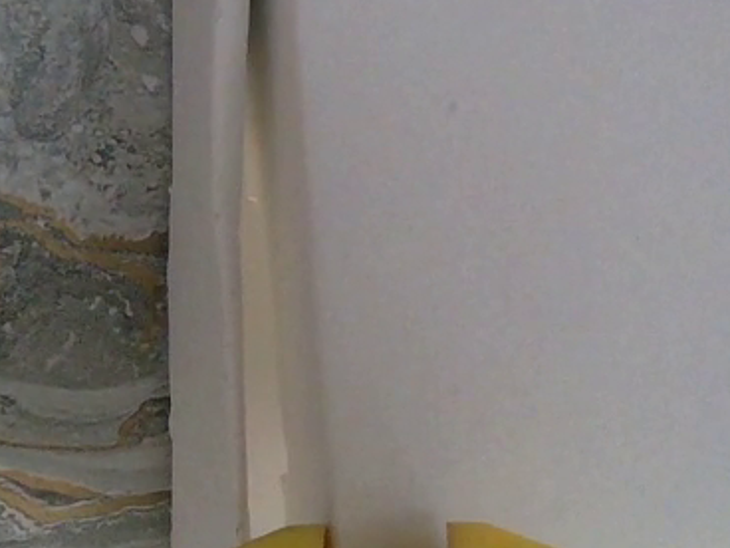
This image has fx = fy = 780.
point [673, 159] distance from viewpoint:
127 millimetres
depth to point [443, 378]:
99 millimetres
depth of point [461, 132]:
106 millimetres
